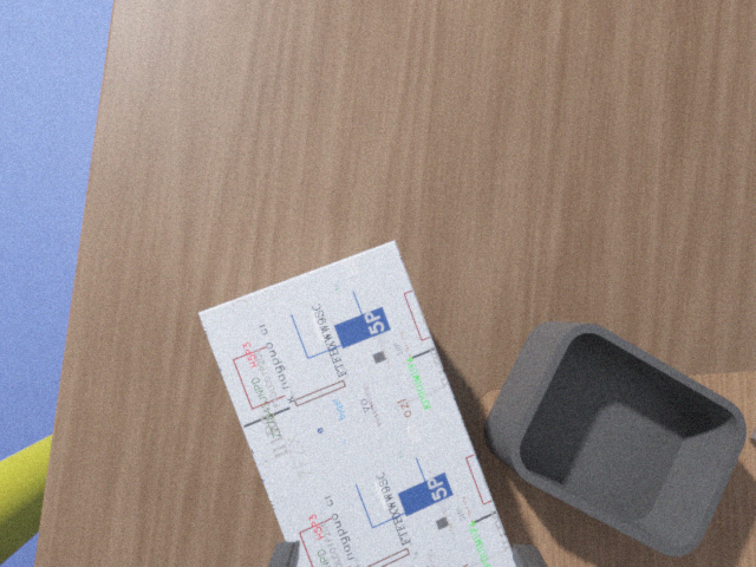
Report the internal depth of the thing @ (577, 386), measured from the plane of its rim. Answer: around 35 mm
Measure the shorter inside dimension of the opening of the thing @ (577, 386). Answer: around 81 mm
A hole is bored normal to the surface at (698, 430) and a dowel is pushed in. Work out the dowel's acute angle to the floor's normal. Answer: around 90 deg
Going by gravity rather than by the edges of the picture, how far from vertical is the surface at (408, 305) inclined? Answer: around 90 deg
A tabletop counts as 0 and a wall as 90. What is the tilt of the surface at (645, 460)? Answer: around 0 deg
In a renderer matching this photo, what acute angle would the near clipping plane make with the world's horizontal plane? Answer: around 9 deg
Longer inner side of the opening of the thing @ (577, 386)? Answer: around 113 mm
